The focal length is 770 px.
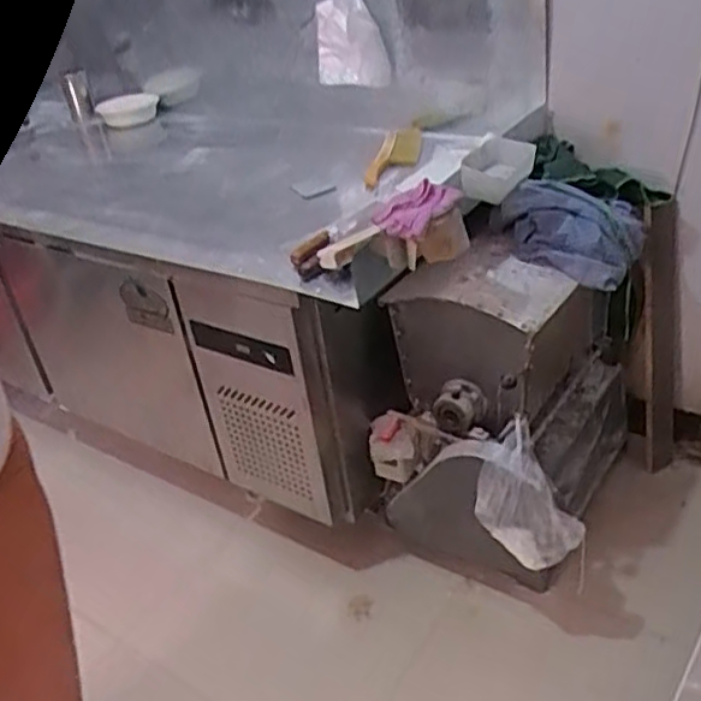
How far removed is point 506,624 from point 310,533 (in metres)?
0.57

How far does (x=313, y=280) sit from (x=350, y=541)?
3.025ft

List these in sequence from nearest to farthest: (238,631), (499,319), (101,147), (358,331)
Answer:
(499,319) → (358,331) → (238,631) → (101,147)

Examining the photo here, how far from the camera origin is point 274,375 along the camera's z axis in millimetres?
1585

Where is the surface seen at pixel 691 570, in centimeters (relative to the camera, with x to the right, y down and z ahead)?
(76.7, 49.4, 173.4)

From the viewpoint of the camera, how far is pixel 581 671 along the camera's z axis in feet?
5.58

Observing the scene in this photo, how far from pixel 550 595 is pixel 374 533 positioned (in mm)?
471

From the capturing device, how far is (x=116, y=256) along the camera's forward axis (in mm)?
1693

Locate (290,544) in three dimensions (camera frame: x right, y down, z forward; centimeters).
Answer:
(-15.3, 49.4, 197.6)

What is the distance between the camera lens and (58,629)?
0.42 m

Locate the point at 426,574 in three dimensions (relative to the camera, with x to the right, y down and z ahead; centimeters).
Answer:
(18.8, 55.5, 192.0)

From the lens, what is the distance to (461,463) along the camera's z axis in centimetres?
159.6

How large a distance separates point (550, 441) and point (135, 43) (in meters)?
1.85

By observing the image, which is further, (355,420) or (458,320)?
(355,420)

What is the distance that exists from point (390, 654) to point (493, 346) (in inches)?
36.81

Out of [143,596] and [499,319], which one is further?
[143,596]

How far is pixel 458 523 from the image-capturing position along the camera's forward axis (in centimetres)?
166.6

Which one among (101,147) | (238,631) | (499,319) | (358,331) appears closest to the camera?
(499,319)

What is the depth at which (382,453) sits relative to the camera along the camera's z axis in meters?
1.66

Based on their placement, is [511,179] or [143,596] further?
[143,596]

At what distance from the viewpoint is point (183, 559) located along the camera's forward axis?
2.01 metres

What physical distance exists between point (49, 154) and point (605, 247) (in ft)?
5.68

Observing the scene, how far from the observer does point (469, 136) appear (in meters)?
1.67
